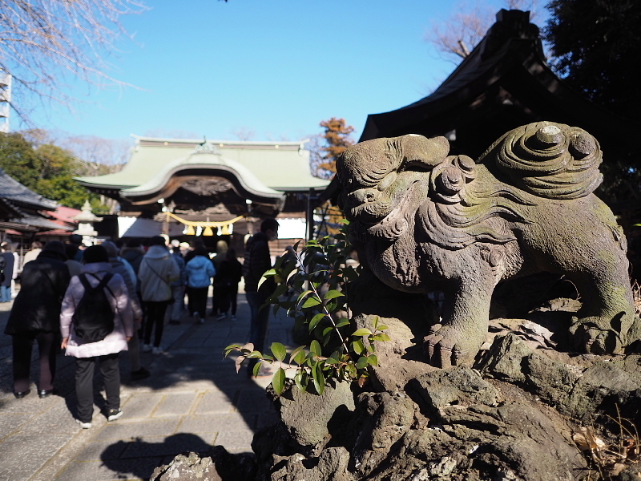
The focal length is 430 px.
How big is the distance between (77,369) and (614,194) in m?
7.25

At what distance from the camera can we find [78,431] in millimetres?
3217

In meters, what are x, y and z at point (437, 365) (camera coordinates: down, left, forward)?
(0.44, -0.41, 1.53)

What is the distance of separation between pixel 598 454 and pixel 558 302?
0.96 meters

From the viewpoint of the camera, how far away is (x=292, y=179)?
1645 centimetres

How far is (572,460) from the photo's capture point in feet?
3.78

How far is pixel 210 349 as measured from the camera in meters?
5.61

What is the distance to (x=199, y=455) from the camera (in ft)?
6.94

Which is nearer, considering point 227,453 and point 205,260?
point 227,453

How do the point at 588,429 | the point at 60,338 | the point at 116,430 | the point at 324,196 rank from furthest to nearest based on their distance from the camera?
the point at 324,196 > the point at 60,338 > the point at 116,430 > the point at 588,429

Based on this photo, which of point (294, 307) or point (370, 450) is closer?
point (370, 450)

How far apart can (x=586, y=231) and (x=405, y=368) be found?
2.67 ft

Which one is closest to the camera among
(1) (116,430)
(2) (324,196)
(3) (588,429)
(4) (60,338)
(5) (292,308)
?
(3) (588,429)

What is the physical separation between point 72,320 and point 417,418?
2.80 meters

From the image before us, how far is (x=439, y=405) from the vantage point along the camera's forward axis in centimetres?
133

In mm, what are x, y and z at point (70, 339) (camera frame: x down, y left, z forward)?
(732, 1851, 3186)

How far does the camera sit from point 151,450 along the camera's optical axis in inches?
114

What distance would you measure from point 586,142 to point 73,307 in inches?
132

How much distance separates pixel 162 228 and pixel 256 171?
15.1 ft

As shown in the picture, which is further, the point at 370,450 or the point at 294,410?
the point at 294,410

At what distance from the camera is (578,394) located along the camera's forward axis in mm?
1293

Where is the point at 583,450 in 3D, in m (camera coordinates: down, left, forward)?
(0.59, -0.74, 1.20)

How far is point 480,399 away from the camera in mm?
1320
